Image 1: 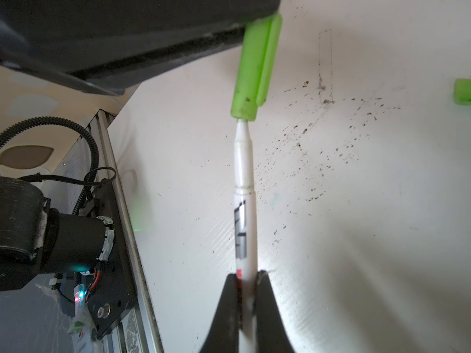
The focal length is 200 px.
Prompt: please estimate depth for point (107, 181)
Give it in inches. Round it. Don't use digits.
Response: thirteen inches

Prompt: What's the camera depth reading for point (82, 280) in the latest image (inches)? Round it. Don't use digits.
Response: eleven inches

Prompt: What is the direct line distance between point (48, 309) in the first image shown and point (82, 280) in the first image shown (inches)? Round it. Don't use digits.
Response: four inches

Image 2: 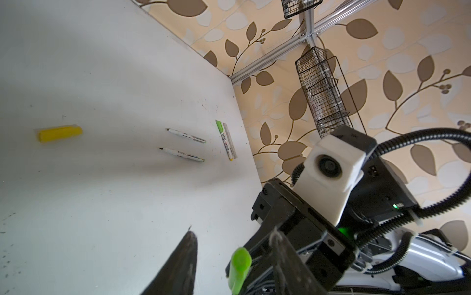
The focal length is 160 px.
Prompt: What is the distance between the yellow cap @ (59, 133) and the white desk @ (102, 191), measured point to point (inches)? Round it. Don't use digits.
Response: three inches

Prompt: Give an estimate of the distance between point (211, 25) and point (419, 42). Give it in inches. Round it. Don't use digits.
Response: twenty-nine inches

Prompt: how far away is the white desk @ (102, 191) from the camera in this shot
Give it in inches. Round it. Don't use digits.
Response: nine inches

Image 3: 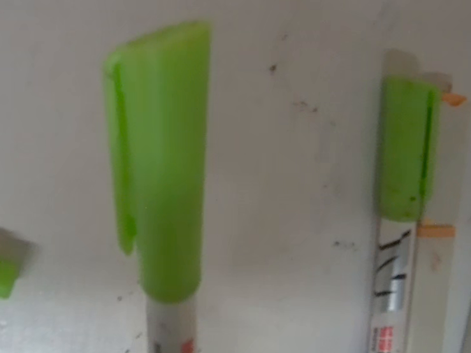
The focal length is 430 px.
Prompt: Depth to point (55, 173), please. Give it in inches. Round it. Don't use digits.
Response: four inches

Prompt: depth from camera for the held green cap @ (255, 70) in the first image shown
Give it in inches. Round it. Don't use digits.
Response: three inches

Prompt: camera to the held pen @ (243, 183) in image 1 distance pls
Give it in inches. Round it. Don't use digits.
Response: three inches

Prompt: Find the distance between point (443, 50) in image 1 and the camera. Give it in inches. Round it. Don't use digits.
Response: five inches

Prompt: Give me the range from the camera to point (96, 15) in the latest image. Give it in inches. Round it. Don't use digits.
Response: four inches

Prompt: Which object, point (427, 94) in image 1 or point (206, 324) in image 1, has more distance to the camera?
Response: point (206, 324) in image 1

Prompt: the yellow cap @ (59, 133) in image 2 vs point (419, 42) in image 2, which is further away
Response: point (419, 42) in image 2

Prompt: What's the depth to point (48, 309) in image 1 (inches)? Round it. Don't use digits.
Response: twelve inches

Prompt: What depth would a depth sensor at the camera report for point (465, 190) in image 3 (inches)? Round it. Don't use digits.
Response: six inches

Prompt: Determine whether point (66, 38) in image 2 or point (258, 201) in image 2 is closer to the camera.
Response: point (258, 201) in image 2

